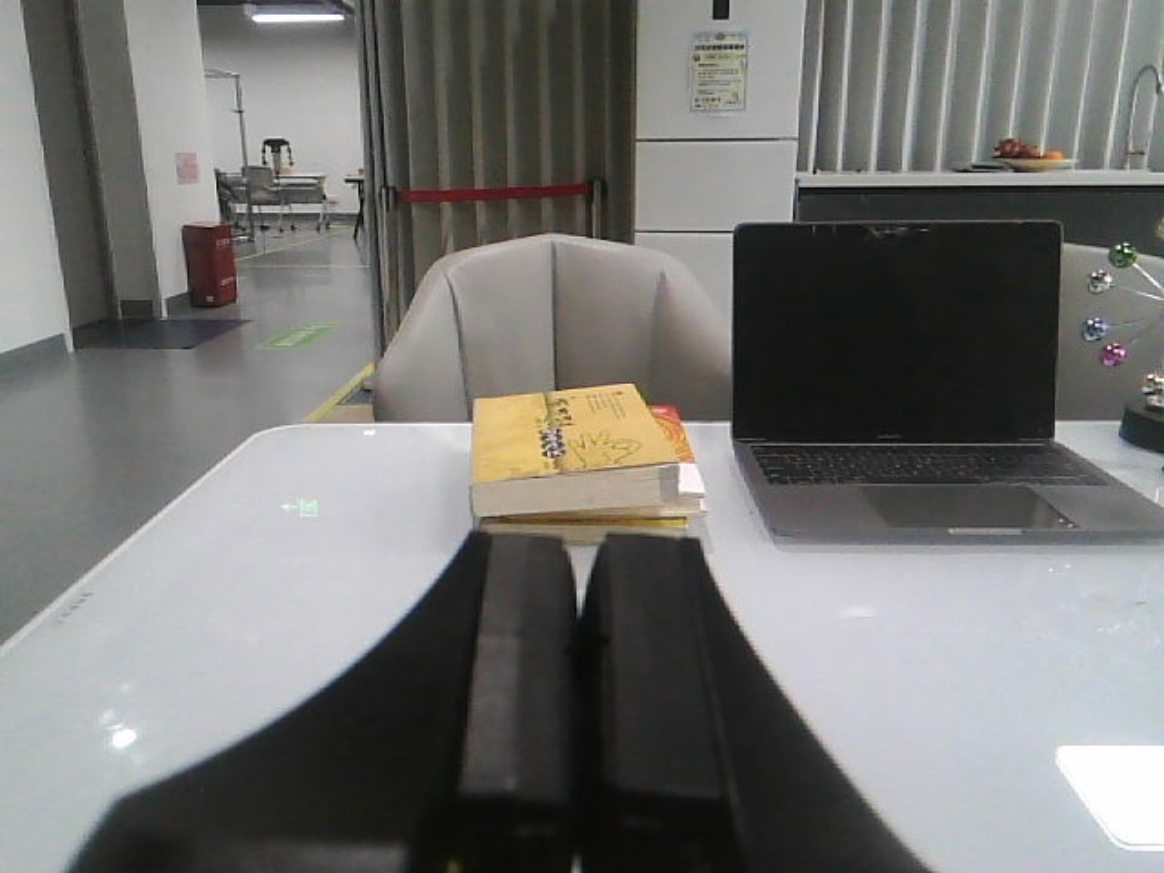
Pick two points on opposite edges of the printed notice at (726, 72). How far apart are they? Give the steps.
Physical size ~ 20.0 cm
Endpoints: (692, 72), (746, 72)
Size in pixels = 746 - 692 = 54 px
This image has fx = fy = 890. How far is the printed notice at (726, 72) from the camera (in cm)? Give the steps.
Depth = focal length * physical size / size in pixels = 890 * 20.0 / 54 = 329.6 cm
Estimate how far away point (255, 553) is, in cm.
65.7
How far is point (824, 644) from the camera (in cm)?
52.3
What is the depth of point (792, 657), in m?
0.509
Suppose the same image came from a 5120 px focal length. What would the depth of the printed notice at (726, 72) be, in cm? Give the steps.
Depth = focal length * physical size / size in pixels = 5120 * 20.0 / 54 = 1896.3 cm
